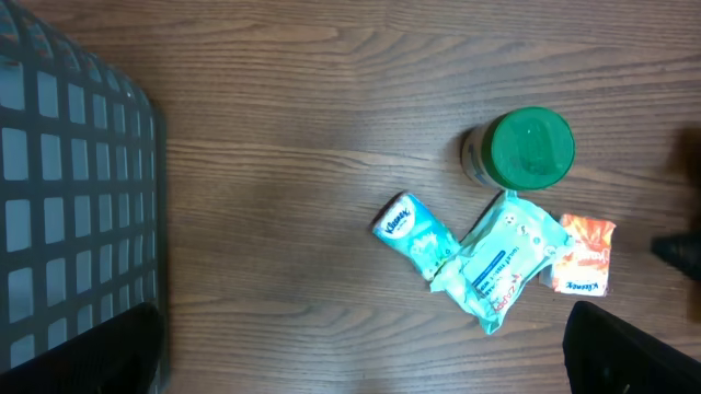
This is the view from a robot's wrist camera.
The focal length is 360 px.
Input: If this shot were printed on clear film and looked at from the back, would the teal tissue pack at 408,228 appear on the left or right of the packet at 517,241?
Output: Right.
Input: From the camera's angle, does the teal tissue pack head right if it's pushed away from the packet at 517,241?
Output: No.
